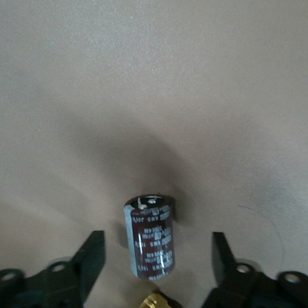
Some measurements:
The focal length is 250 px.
Prompt: In the image from the wrist camera, what shift lines the gripper up on the electrolytic capacitor seen at (150, 238), in centimeters?
Response: 0.4 left, then 1.4 up

Prompt: How far is the electrolytic capacitor seen at (150, 238) from where the picture was taken, in centimeters? Digits only.
Response: 15.1

